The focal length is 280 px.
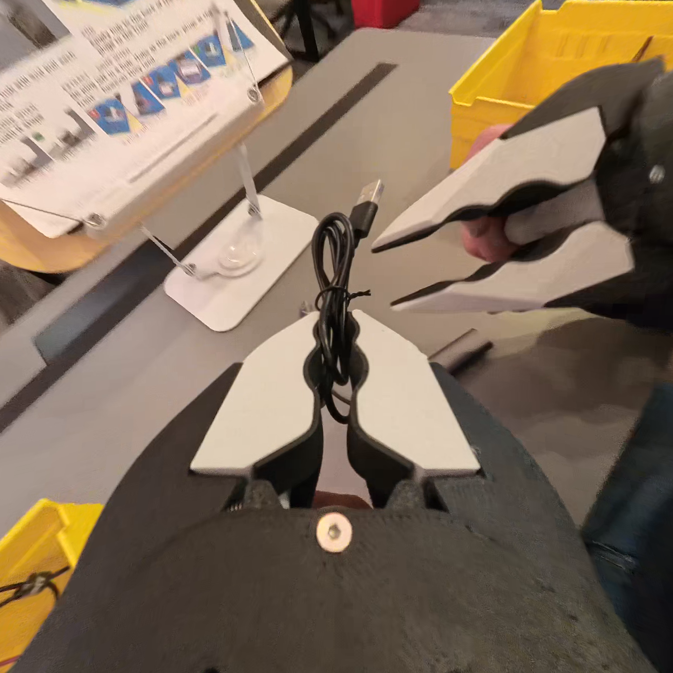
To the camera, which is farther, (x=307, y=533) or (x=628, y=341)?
(x=628, y=341)

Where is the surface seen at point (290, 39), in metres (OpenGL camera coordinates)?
(-0.381, 2.452, -2.331)

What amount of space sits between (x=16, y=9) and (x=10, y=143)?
10.3 centimetres

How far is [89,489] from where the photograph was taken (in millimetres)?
331

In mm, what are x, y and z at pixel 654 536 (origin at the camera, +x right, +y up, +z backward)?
(258, -162, -229)

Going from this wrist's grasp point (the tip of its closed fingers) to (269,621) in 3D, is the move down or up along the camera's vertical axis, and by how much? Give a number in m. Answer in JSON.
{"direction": "down", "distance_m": 0.050}

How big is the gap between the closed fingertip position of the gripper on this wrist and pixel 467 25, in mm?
2827

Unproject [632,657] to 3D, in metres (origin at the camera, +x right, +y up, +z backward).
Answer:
(0.042, -0.045, -0.040)

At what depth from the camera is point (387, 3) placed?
75.78 inches

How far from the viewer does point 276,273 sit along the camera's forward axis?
40.5 centimetres

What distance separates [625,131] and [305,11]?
8.963 ft

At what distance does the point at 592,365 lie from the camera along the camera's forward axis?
277mm

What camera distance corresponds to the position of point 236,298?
1.316 feet

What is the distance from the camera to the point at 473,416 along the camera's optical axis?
0.075m

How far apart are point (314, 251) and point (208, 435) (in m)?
0.099

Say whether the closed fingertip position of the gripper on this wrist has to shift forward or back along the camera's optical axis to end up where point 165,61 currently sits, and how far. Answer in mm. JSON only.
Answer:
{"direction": "forward", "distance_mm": 117}

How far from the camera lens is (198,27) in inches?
10.55

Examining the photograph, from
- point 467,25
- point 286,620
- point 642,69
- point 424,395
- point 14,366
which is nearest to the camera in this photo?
point 286,620

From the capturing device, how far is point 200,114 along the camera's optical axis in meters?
0.267

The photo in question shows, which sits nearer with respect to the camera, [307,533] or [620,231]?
[307,533]

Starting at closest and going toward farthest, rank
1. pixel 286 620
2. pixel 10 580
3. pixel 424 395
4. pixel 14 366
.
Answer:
pixel 286 620, pixel 424 395, pixel 10 580, pixel 14 366

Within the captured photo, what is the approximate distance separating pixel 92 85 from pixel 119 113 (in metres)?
0.026

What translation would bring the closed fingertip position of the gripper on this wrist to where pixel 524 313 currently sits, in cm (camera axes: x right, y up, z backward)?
(20.7, 1.5, -16.8)

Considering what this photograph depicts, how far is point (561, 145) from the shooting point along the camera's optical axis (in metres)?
0.114

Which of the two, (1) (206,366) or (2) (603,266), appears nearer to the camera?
(2) (603,266)

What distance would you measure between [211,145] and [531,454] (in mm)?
421

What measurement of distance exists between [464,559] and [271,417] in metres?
0.050
